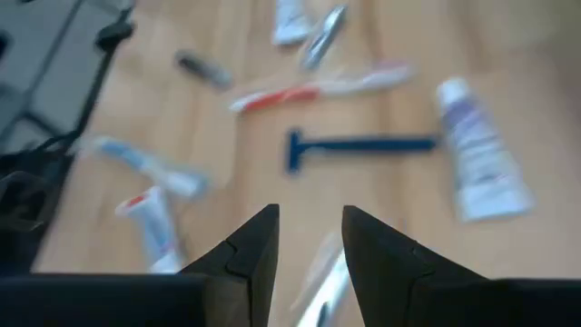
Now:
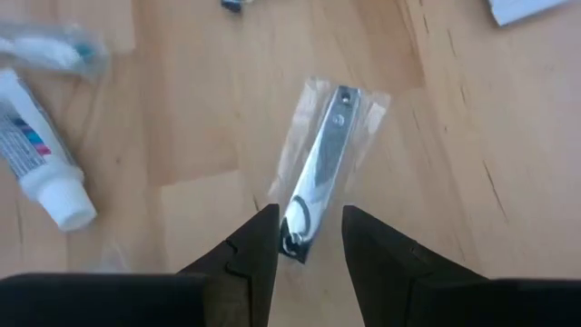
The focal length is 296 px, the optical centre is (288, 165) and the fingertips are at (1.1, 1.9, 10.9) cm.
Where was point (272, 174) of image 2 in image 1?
[302, 280]
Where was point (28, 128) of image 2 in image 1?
[161, 230]
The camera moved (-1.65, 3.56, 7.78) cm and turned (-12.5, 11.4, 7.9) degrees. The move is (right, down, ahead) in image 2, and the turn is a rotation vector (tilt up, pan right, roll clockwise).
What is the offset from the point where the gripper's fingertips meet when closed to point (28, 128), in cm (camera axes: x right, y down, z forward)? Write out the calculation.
In image 1: (161, 230)
Lens distortion: small
Without the rotation = (161, 230) rotated by (12.5, -11.4, -7.9) degrees = (96, 190)
Disparity in x = 96 - 28 = 68 px
Pixels from centre = 96 - 288 = -192 px
Depth = (focal length · move right - pixels from centre · move ahead) / disparity = (296 · (-1.65) - (-192) · 7.78) / 68 = (-488.4 - (-1493.76)) / 68 = 1005.36 / 68 = 14.8 cm
Right of the camera ≈ -13.2 cm
Down from the camera ≈ -1.9 cm
From the fingertips = (right, down, depth) - fingertips = (-13.2, -1.9, 14.8) - (1.1, 1.9, 10.9) = (-14.3, -3.8, 3.9) cm
Between the fingers? no
